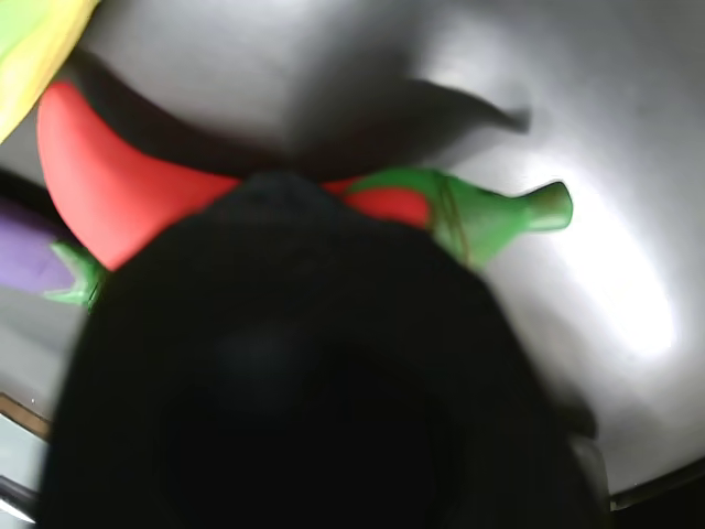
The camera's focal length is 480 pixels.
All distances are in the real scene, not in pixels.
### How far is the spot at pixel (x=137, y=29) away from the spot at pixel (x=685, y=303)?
Close to 213 millimeters.

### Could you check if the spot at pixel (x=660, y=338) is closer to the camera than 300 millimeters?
yes

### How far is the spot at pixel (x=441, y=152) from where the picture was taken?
I'd say 118 millimeters.

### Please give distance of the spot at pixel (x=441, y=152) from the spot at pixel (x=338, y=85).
32 millimeters

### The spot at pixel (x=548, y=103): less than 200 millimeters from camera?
yes

